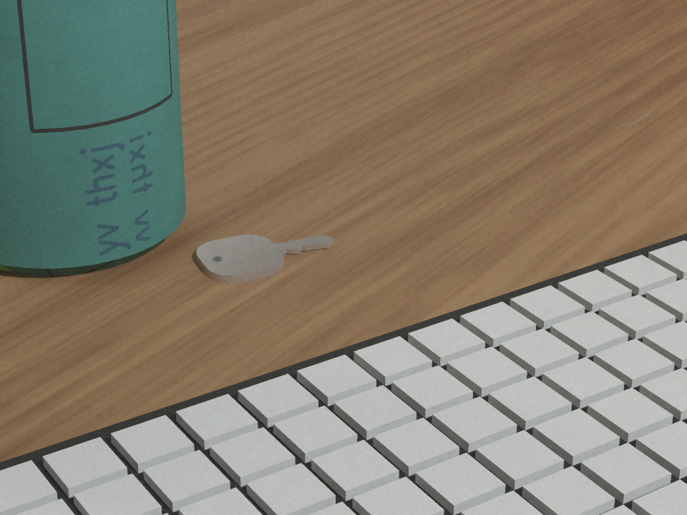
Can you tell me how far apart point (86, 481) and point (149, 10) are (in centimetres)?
16.9

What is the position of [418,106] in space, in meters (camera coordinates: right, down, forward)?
(0.032, -0.065, 0.636)

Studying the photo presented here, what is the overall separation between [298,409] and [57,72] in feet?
0.454

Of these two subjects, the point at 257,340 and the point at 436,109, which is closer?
the point at 257,340

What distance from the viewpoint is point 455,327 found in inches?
17.23

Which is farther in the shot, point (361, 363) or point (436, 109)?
point (436, 109)

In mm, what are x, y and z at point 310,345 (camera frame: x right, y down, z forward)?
(-10, 27, 461)

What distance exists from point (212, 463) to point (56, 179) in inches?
5.50

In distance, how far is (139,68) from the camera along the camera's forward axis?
18.75 inches

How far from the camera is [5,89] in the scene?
46.3 centimetres

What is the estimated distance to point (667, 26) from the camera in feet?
2.393

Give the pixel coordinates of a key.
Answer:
(250, 256)

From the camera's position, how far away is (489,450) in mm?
383

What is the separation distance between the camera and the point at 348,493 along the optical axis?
36.8 centimetres

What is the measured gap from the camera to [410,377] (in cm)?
41.4

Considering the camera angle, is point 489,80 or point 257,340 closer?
point 257,340

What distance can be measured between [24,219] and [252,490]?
15.8 cm

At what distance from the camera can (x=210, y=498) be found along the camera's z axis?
0.364 m
